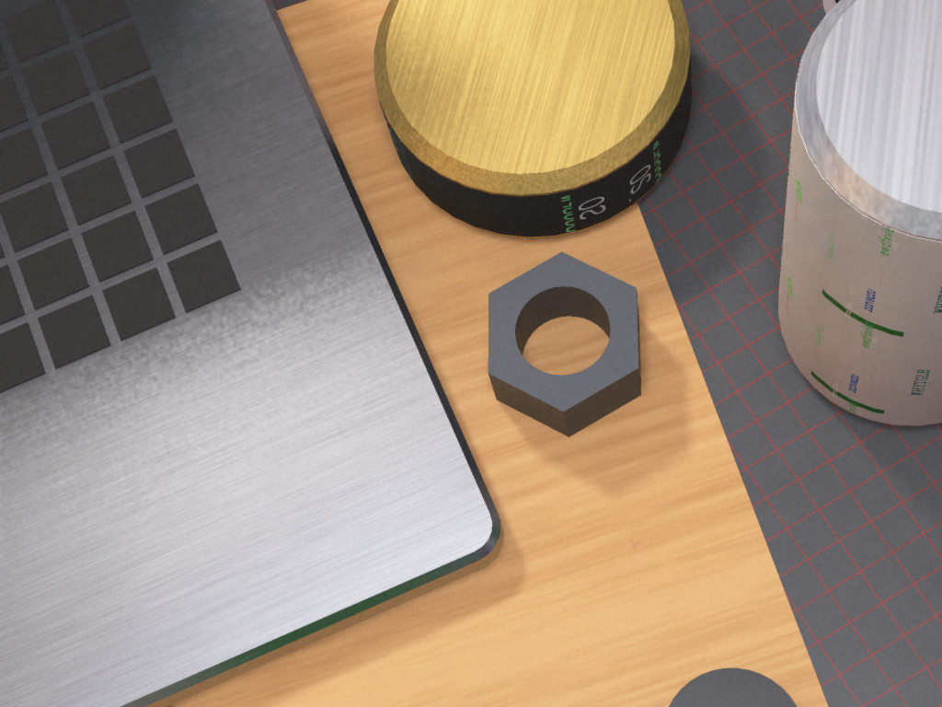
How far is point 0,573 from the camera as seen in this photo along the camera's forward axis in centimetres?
49.1

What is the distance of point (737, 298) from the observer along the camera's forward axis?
0.51 metres

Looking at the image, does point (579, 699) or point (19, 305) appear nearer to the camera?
point (579, 699)

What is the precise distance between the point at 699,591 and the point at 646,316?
0.08 metres

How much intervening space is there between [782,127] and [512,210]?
3.25 inches

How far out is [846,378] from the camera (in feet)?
1.54

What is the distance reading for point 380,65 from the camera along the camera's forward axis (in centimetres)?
50.8

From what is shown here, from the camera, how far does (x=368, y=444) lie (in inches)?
19.36

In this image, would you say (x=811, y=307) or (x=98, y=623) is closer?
(x=811, y=307)

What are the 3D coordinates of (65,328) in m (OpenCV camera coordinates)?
(-0.110, -0.007, 0.513)

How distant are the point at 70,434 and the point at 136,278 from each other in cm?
4.6

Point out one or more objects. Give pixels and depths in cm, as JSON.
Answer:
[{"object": "can", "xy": [534, 106], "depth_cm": 49.6}]

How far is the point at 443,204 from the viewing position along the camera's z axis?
1.697 ft

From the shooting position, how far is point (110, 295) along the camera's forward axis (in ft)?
1.69

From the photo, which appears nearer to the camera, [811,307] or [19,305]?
[811,307]

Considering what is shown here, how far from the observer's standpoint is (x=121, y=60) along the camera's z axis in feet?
1.78

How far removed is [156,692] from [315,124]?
0.530ft

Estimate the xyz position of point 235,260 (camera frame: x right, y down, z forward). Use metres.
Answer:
(-0.064, -0.025, 0.516)
